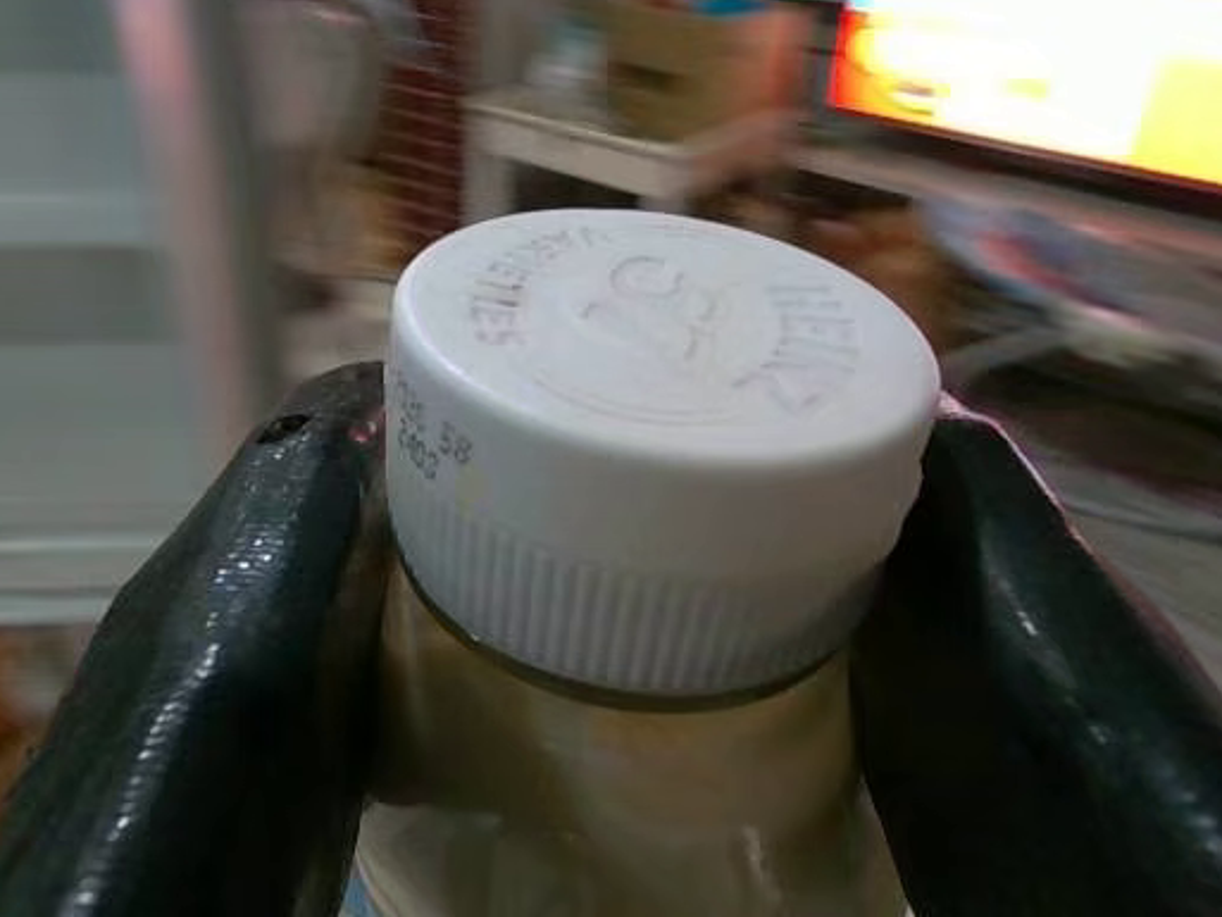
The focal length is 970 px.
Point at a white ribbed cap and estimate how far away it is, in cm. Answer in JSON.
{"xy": [661, 418], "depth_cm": 5.8}
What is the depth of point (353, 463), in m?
0.071
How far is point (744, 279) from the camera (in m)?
0.075
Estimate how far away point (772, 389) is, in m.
0.062
